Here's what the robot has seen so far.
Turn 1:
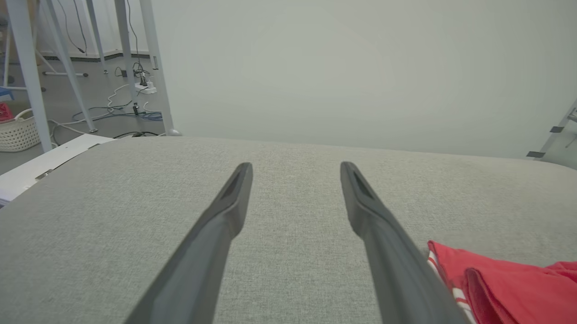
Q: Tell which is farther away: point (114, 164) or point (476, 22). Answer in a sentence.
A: Point (476, 22) sits farther back.
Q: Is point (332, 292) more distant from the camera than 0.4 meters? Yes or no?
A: No.
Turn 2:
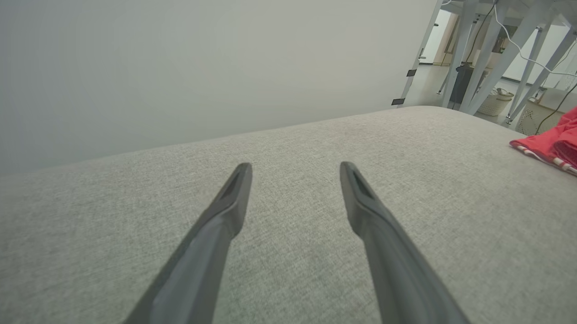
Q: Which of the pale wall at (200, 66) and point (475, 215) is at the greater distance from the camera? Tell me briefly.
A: Farther: the pale wall at (200, 66)
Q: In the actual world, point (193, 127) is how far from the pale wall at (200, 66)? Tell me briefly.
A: 0.117 meters
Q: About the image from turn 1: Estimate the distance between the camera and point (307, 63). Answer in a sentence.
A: It's about 0.568 meters away.
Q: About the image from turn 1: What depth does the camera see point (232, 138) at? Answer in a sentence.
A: Point (232, 138) sits about 0.700 meters away.
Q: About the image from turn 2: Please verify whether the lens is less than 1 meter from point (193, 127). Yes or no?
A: Yes.
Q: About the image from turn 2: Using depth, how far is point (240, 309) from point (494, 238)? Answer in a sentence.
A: I get 0.165 meters.
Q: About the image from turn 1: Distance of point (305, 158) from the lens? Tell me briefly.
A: Approximately 0.384 meters.
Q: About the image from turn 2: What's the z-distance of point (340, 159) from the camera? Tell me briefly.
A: 0.212 meters.
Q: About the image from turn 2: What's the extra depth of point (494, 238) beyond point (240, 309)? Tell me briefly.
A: Roughly 0.052 meters.
